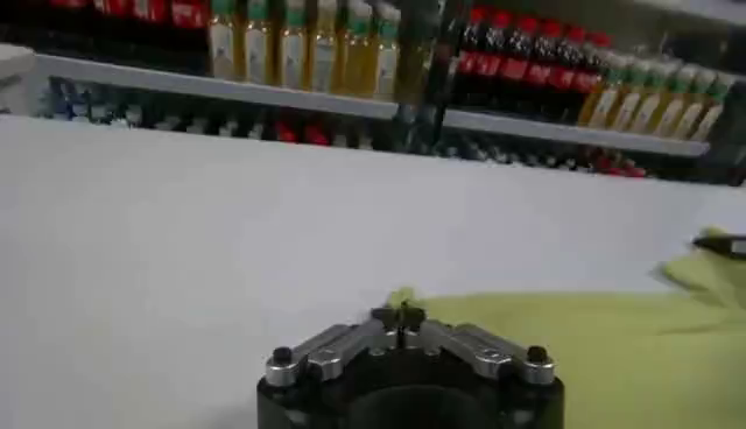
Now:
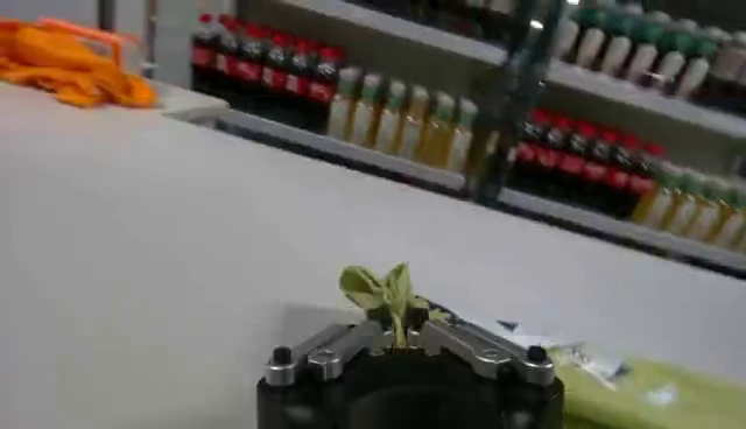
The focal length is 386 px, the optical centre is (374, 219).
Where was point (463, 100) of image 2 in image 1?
[382, 5]
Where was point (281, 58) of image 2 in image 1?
out of view
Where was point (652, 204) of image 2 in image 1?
[597, 102]
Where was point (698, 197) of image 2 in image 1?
[641, 87]
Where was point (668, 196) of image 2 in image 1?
[613, 90]
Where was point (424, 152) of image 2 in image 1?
[344, 78]
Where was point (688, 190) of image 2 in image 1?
[632, 81]
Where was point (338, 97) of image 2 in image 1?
[216, 20]
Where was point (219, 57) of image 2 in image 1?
out of view
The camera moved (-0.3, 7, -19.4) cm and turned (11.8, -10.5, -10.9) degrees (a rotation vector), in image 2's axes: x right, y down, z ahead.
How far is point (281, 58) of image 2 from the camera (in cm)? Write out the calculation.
In image 1: out of view, so can't triangulate
Estimated depth ≈ 108.8 cm
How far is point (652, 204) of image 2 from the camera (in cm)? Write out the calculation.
In image 1: (597, 102)
Lens distortion: small
With the camera's turn undone = (597, 102) rotated by (-11.8, 10.5, 10.9) degrees = (708, 230)
Disparity in x = 708 − 652 = 56 px
Pixels from centre = 708 − 374 = 334 px
Depth = (focal length × move right − pixels from centre × move ahead) / disparity = (386 × (-0.3) − 334 × (-19.4)) / 56 = (-115.8 − (-6479.6)) / 56 = 6363.8 / 56 = 113.6 cm
